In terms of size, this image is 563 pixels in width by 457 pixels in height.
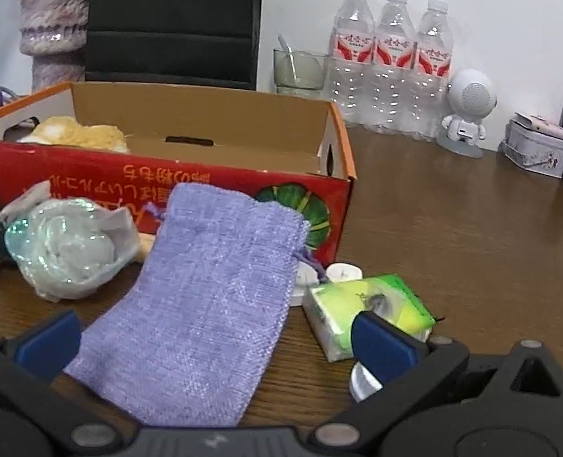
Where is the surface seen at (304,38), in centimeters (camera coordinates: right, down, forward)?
(4.5, -30.5, 62.3)

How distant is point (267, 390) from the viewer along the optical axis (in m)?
0.20

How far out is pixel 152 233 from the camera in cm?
28.4

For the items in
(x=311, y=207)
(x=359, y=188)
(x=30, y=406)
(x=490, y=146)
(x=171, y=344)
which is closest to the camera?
(x=30, y=406)

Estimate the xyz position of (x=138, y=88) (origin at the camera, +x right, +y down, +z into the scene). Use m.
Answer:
(-0.167, -0.168, 0.454)

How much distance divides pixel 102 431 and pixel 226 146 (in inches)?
17.68

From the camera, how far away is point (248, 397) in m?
0.18

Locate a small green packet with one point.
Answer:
(375,304)

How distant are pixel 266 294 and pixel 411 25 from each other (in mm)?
533

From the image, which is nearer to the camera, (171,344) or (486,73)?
(171,344)

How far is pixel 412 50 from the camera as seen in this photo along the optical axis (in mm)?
568

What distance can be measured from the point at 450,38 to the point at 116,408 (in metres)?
0.64

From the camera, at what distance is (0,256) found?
9.23 inches

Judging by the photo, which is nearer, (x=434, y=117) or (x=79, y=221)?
(x=79, y=221)

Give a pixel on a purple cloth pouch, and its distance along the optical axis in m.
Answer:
(210, 304), 0.216 m

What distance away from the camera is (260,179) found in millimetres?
256

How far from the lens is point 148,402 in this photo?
0.562ft

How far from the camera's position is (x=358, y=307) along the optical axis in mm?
233
